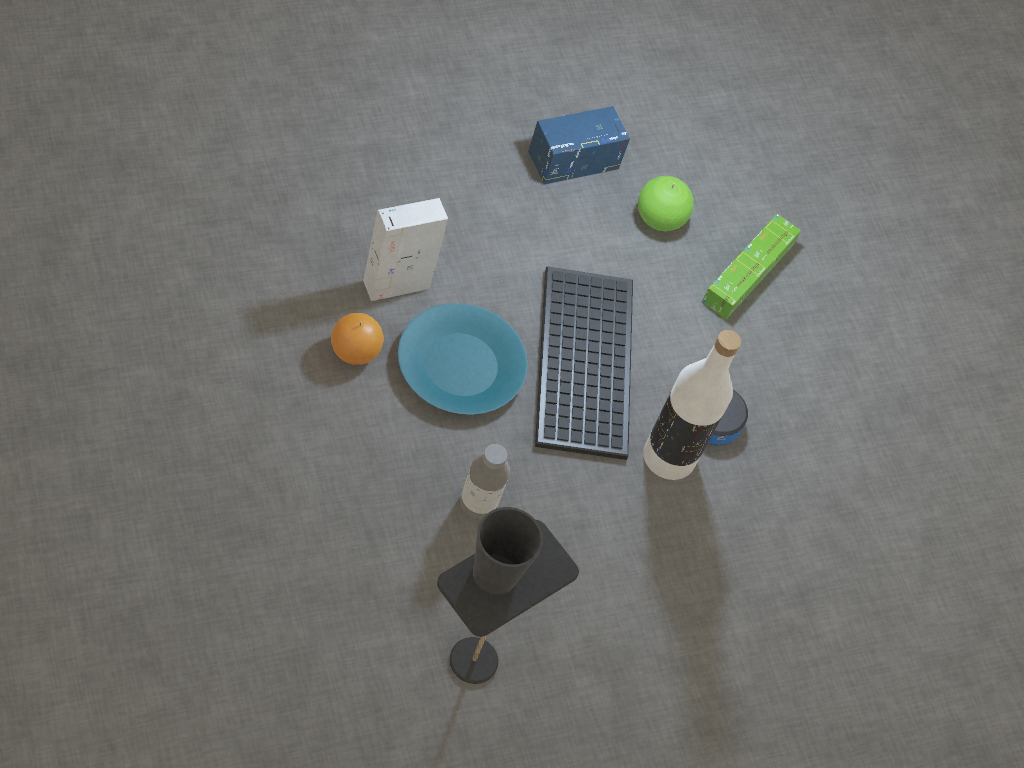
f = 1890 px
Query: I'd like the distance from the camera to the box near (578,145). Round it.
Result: 9 ft
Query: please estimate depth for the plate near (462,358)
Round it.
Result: 9 ft
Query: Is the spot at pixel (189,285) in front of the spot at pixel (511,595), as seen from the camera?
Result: no
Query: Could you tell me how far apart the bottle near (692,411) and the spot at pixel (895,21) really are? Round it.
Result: 3 ft
